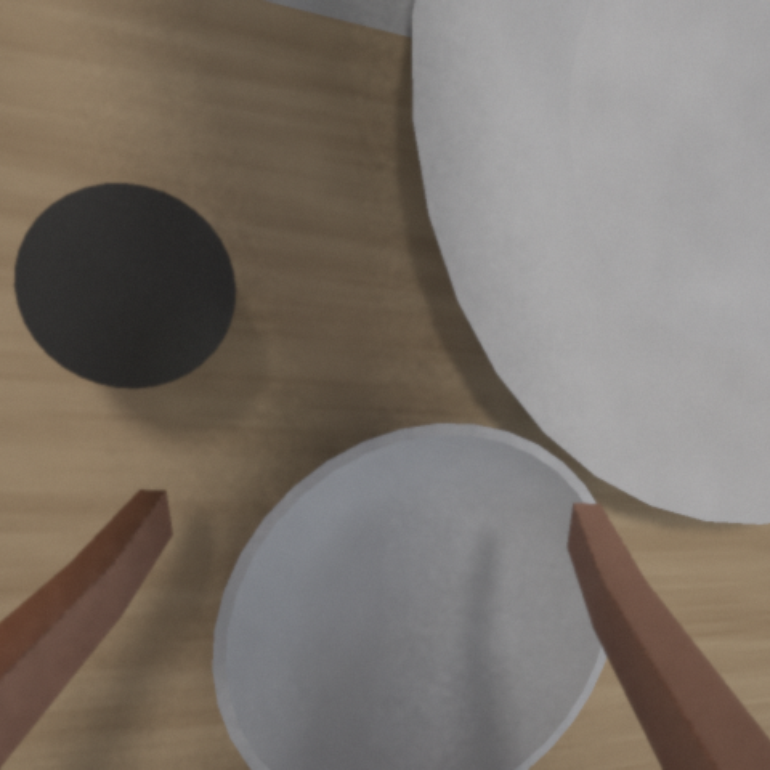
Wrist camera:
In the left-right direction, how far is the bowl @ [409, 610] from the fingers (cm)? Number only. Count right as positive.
0.7
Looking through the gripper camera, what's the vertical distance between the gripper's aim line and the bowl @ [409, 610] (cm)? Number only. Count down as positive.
6.3
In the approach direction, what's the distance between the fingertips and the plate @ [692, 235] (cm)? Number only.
10.0
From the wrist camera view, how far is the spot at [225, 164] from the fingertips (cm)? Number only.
9.8
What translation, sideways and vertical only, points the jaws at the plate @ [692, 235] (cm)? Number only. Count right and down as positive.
[9.5, -4.0]
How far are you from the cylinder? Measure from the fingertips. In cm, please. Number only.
6.4
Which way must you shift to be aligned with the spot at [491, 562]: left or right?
right
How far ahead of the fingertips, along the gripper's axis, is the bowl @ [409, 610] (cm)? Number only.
4.5
